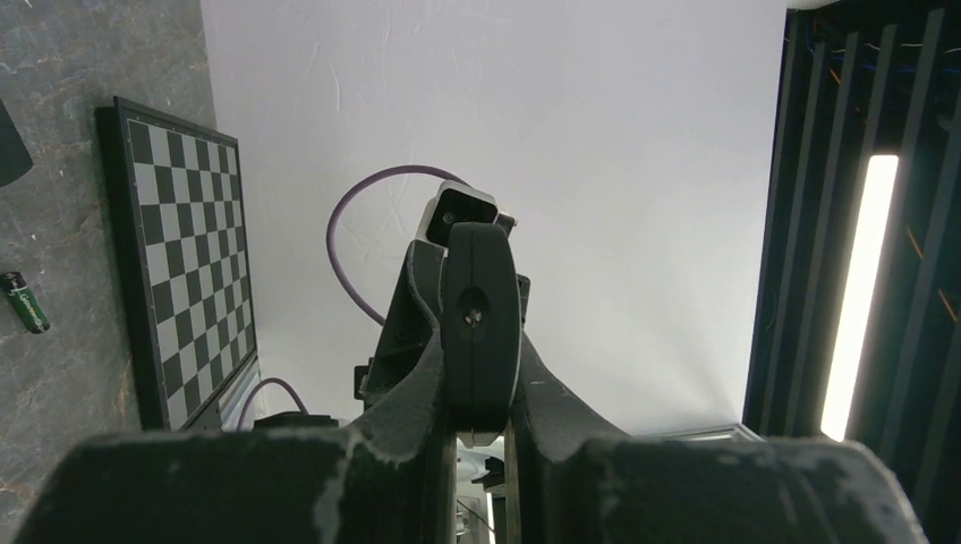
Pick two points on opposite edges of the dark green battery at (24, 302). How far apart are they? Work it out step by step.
True size ≈ 4.2 cm
Edge pixels: (6, 273), (42, 331)
Apparent size = sqrt((42 - 6)^2 + (331 - 273)^2) = 68 px
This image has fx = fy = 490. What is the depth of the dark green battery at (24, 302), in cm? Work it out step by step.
Depth = focal length * true size / apparent size = 490 * 4.2 / 68 = 30.3 cm
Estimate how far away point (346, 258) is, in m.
0.78
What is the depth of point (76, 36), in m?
0.38
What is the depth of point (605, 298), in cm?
89.3
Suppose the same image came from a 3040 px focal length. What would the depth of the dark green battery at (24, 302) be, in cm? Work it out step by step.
Depth = focal length * true size / apparent size = 3040 * 4.2 / 68 = 187.8 cm
